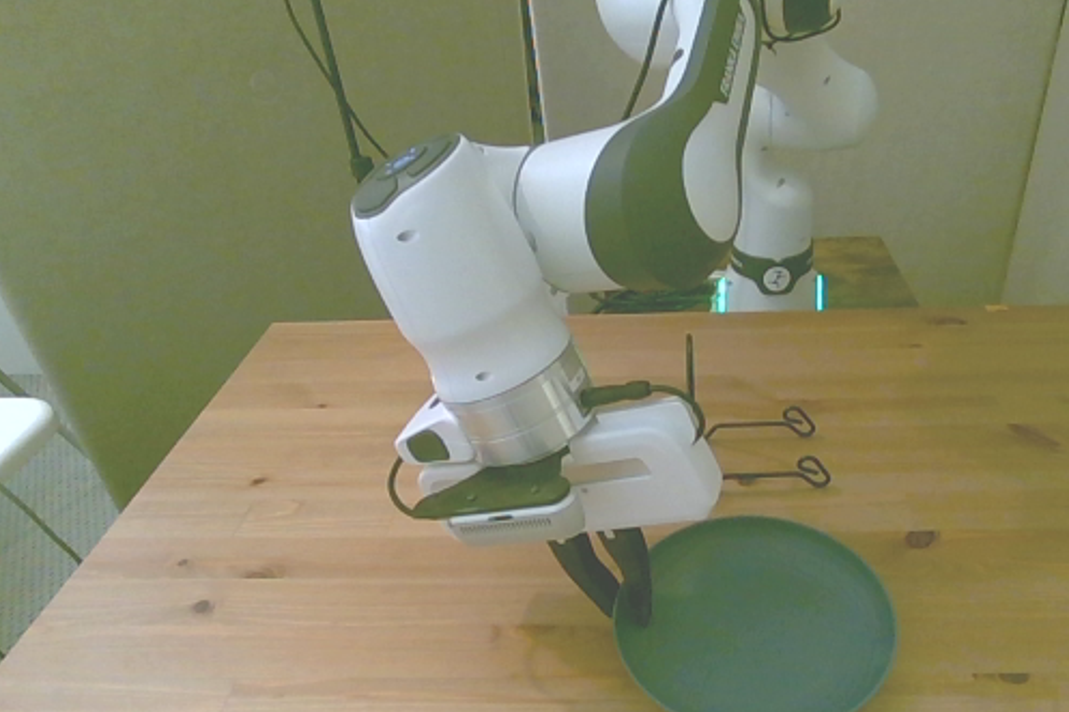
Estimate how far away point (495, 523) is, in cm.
56.7
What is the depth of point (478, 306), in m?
0.447
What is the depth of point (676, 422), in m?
0.491
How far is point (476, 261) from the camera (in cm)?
44.1
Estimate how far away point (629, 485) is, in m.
0.510
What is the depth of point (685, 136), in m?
0.452
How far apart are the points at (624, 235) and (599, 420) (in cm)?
11.6
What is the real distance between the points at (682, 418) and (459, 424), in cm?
13.1
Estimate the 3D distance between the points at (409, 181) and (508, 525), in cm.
24.3
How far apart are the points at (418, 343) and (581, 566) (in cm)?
20.2
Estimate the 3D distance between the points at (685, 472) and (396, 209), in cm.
21.5
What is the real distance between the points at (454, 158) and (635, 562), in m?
0.287
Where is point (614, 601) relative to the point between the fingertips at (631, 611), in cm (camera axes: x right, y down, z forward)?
-1.2, -0.7, 0.1
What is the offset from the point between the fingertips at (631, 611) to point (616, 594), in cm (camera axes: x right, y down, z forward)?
-1.1, -1.1, 0.5
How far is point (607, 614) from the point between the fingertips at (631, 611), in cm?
1.9
